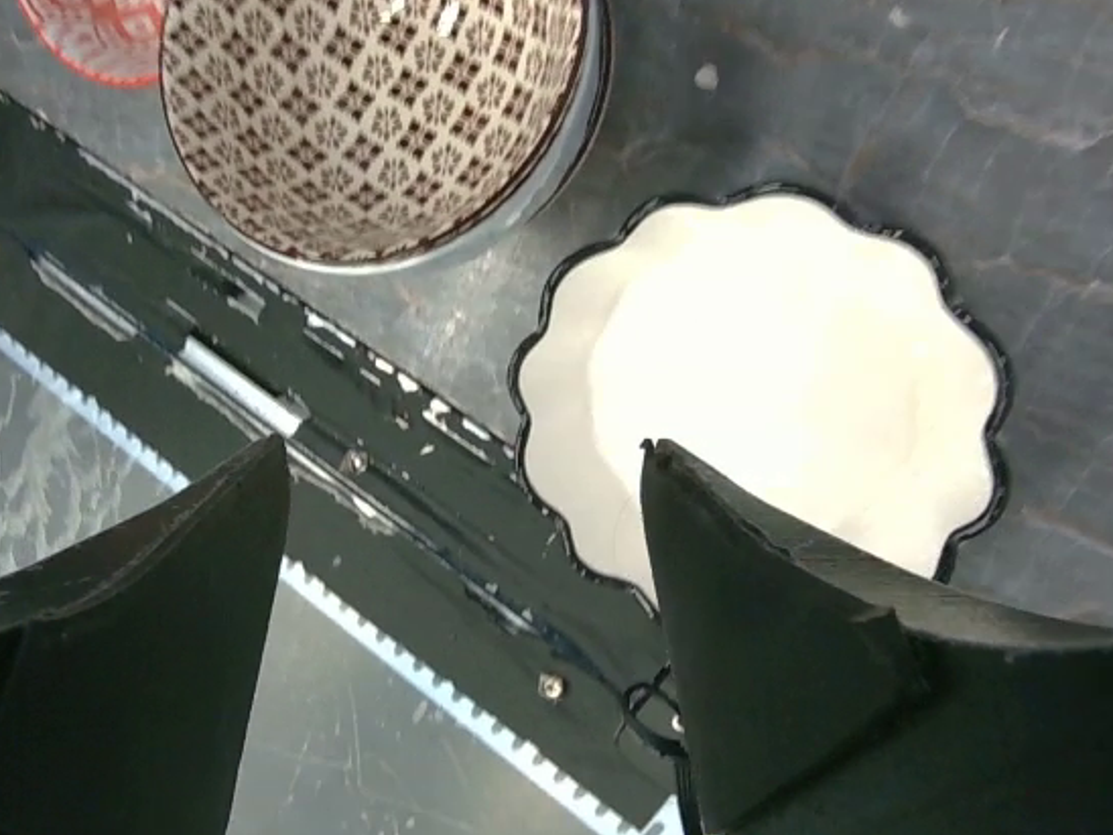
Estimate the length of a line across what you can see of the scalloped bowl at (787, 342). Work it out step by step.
Real size ≈ 13.1 cm
Edges: (528, 413), (996, 372)
Size in pixels = √((996 − 528)² + (413 − 372)²) = 470 px
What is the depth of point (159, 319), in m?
0.372
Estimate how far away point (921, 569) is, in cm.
22.3
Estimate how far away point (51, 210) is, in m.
0.384
